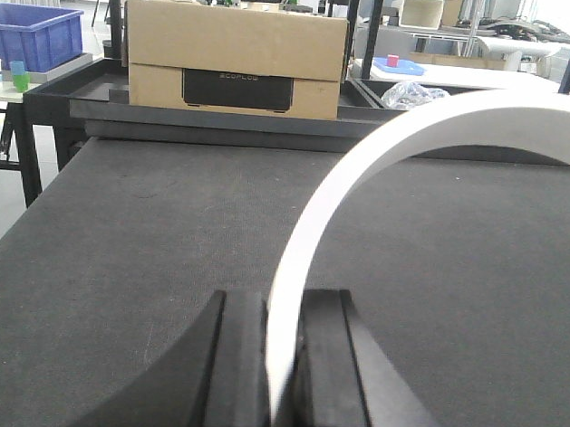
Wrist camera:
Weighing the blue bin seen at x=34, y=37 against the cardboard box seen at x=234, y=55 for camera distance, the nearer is the cardboard box.
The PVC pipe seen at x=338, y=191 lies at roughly 112 millimetres from the camera.
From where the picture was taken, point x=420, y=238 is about 740 millimetres away.
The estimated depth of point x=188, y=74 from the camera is 952 millimetres.
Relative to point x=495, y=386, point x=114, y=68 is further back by 1276 millimetres.
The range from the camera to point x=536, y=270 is 693 millimetres.
